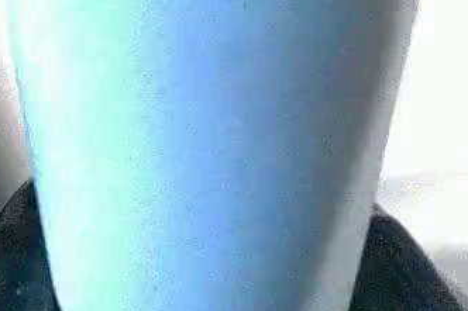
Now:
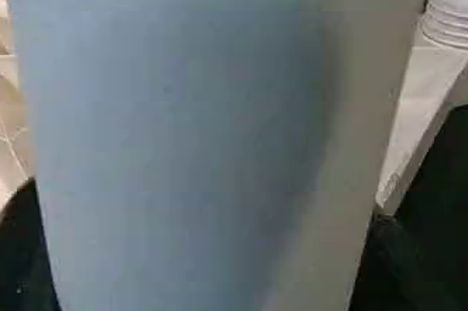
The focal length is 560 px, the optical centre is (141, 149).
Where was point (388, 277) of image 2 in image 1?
on the gripper
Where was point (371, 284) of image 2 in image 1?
on the gripper
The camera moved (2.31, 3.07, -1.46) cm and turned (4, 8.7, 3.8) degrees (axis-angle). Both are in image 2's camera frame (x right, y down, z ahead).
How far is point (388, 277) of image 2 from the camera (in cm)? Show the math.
In image 1: it moves with the camera, so can't triangulate
Estimated depth ≈ 7.0 cm
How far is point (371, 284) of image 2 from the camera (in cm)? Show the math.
In image 1: it moves with the camera, so can't triangulate
Estimated depth ≈ 7.3 cm
